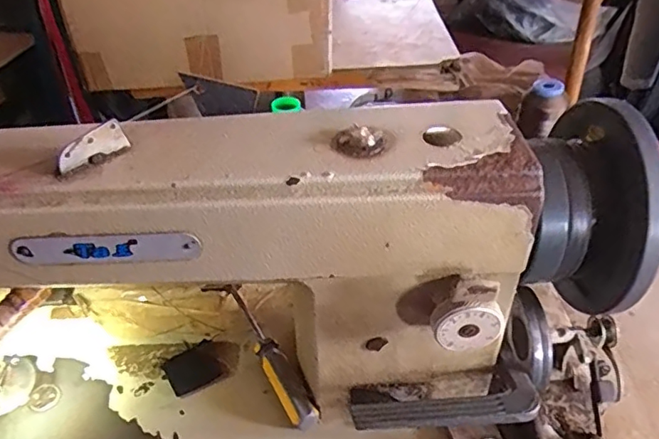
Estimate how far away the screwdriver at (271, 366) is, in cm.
46.3
